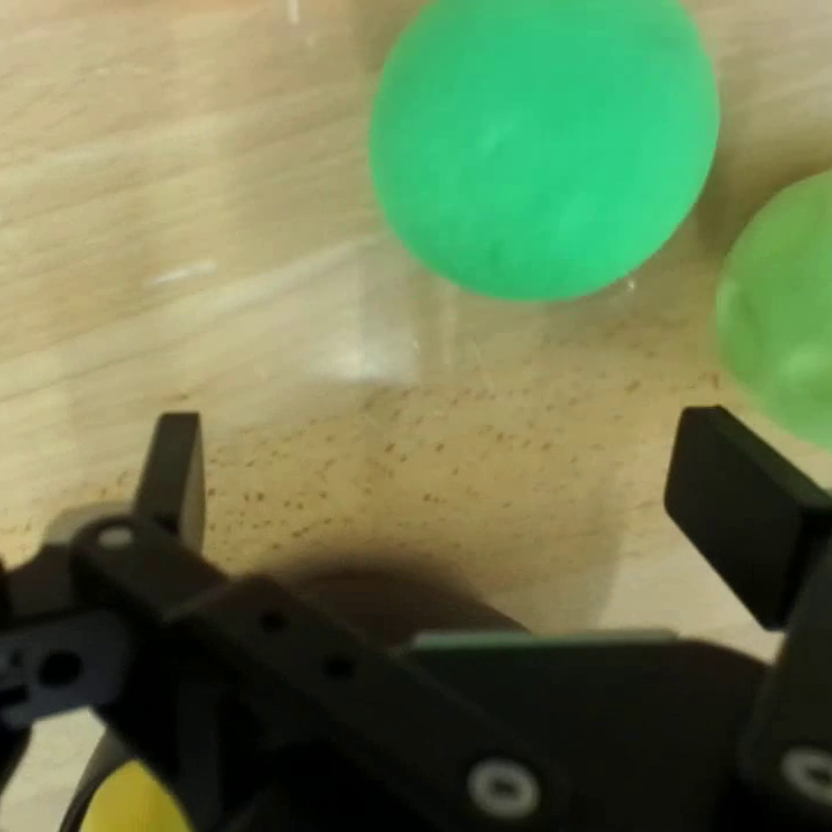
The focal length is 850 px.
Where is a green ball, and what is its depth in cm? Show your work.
Position in the image: (548, 102)
Edge pixels: (370, 150), (714, 150)
Apparent size = 714 - 370 = 344 px
True size ≈ 5.7 cm
Depth = focal length * true size / apparent size = 850 * 5.7 / 344 = 14.1 cm
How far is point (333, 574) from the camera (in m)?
0.26
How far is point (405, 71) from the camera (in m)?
0.14
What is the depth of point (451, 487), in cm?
24.2
